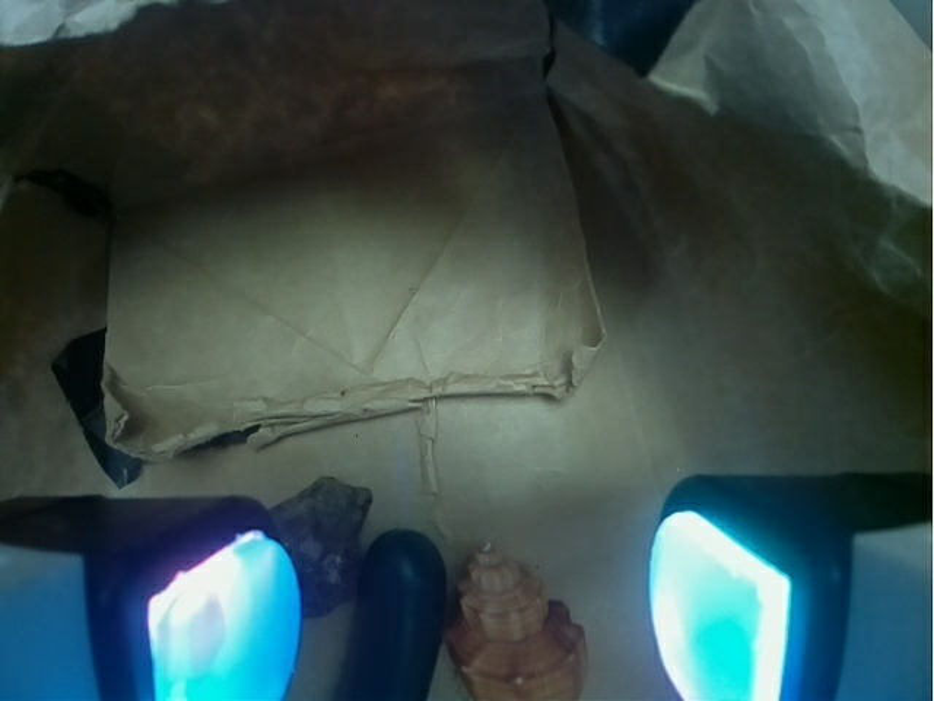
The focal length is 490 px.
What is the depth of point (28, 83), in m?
0.09
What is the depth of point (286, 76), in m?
0.14
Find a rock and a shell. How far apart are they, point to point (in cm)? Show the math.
Rock: at (323, 527), depth ~ 12.1 cm
Shell: at (512, 631), depth ~ 11.2 cm
Difference across the image ~ 5.2 cm
Depth difference = 12.1 - 11.2 = 0.9 cm
Distance = sqrt(difference across the image**2 + depth difference**2) = sqrt(5.2**2 + 0.9**2) = 5.3 cm
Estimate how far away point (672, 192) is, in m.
0.13
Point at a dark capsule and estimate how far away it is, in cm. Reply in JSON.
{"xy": [397, 614], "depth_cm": 11.6}
